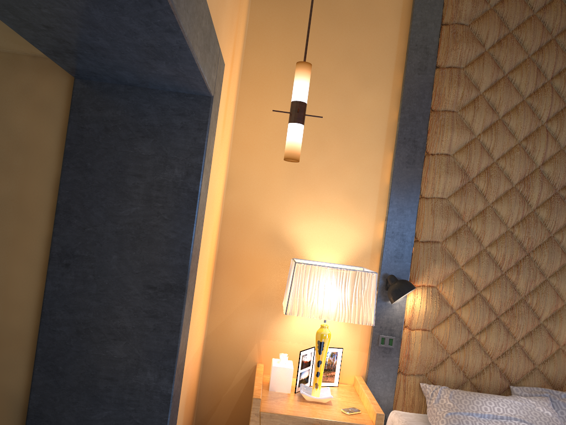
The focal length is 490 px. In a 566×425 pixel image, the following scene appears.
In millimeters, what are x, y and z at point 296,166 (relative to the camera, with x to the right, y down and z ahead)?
(92, -382, 3315)

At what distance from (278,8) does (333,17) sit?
0.38 m

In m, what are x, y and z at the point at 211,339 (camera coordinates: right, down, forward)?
(-0.48, 0.78, 3.28)

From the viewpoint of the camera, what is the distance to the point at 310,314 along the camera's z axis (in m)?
2.72

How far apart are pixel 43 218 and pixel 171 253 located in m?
0.57

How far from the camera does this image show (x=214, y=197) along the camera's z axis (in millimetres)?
2826

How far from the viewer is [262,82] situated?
332 cm

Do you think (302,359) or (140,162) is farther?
(302,359)

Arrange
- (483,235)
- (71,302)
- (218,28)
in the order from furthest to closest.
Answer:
(483,235)
(218,28)
(71,302)

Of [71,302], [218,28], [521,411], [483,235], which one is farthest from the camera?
[483,235]

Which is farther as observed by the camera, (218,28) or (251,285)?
(251,285)

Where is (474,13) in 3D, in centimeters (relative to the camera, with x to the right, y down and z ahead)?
(128, -140, 327)

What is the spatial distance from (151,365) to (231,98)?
5.57 feet

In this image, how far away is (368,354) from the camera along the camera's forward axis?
329cm

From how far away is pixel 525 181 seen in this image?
3.26 meters

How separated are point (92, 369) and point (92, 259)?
0.46 metres

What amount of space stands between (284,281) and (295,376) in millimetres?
637

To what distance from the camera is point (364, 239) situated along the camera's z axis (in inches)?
130

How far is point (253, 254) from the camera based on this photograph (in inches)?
130

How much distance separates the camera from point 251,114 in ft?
10.9

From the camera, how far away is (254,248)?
130 inches

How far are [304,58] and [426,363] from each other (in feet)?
6.78
